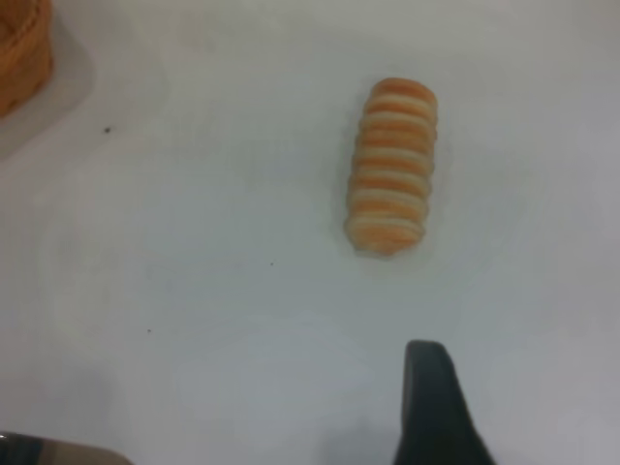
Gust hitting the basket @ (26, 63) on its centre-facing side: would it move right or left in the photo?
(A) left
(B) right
A
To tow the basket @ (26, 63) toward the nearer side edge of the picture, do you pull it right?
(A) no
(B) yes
A
